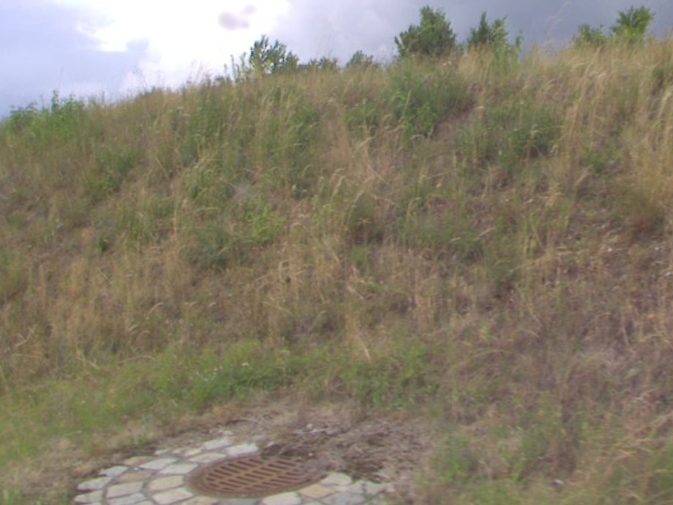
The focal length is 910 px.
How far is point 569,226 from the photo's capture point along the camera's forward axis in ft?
24.0

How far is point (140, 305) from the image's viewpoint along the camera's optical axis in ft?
29.8

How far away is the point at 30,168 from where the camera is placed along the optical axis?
14.7m

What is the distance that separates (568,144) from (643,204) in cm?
139

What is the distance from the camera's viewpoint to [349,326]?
722 centimetres

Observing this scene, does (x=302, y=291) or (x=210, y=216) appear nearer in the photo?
(x=302, y=291)

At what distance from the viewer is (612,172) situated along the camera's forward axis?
772cm

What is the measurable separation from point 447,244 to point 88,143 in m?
7.80

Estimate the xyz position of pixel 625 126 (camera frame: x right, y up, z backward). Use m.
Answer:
(2.67, 1.12, -8.10)

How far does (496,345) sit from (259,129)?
18.5 ft

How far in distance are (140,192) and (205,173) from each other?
43.1 inches

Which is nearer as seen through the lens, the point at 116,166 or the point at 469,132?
the point at 469,132

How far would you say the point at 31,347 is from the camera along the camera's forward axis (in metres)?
9.16

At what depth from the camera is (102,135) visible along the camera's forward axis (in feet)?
47.4

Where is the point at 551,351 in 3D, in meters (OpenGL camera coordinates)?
(1.50, -0.66, -6.19)

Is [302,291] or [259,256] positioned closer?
[302,291]

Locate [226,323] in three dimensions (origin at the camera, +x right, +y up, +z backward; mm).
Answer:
(-934, -591, -8209)

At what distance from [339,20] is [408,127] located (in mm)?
2464

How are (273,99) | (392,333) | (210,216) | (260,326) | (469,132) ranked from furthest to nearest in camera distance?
(273,99), (210,216), (469,132), (260,326), (392,333)

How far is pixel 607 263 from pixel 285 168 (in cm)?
418

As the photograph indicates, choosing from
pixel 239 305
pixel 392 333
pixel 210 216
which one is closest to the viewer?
pixel 392 333

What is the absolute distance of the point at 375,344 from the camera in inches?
273

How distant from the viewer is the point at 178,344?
7.98 m
